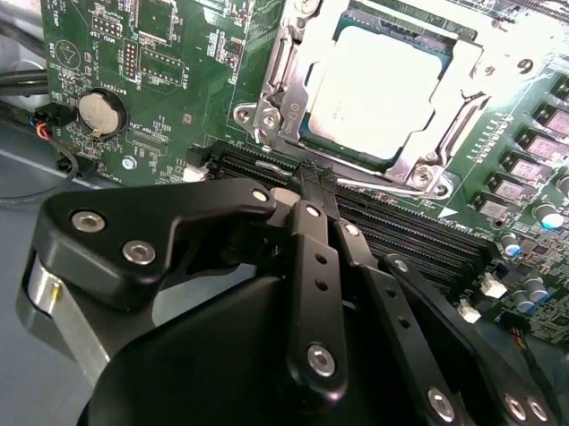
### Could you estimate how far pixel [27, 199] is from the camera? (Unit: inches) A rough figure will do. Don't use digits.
six inches

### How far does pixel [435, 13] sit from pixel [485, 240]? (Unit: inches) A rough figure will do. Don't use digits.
four inches

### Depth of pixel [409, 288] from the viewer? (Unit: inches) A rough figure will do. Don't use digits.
four inches

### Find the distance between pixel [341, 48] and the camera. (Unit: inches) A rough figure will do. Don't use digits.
five inches

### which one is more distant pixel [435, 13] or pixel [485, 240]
pixel [485, 240]

